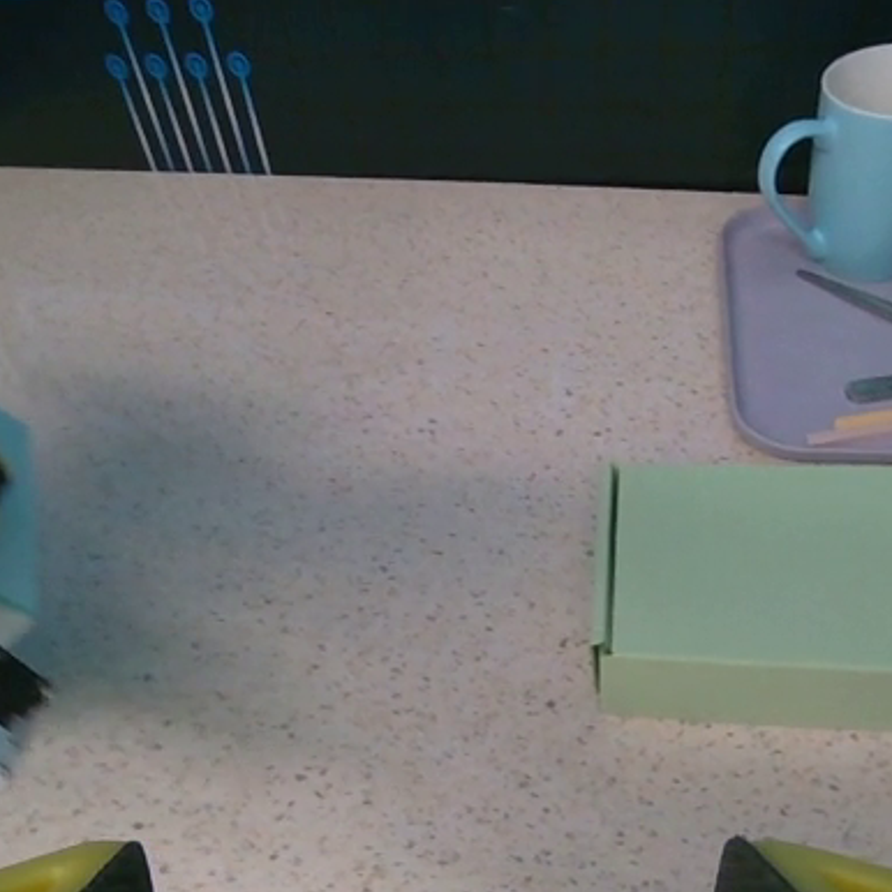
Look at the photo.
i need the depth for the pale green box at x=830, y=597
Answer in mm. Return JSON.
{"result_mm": 350}
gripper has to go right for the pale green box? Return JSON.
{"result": true}
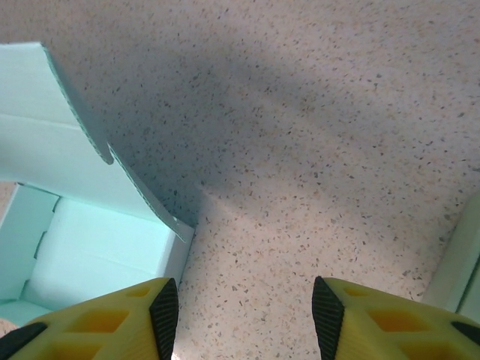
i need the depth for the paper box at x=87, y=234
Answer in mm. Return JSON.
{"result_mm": 271}
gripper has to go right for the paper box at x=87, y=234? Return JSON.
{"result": false}
